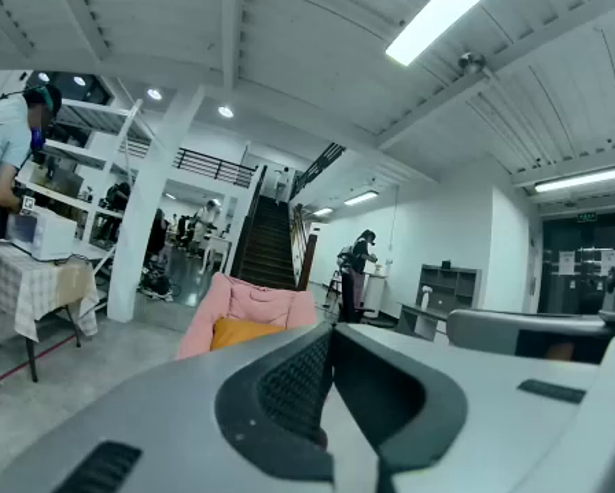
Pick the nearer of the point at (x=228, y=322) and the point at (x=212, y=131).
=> The point at (x=228, y=322)
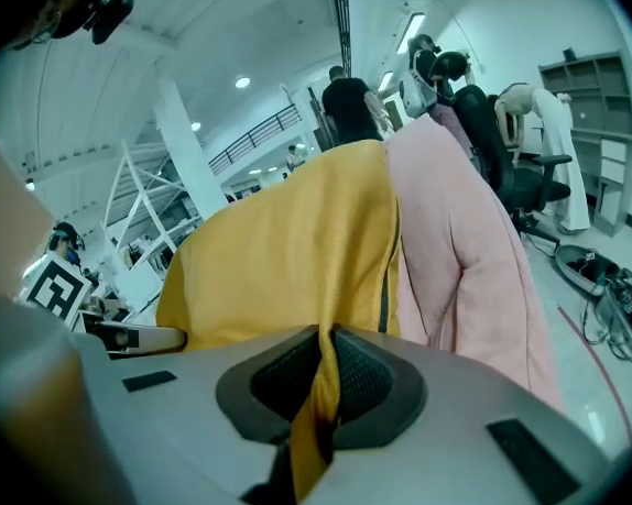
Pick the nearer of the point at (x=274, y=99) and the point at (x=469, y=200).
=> The point at (x=469, y=200)
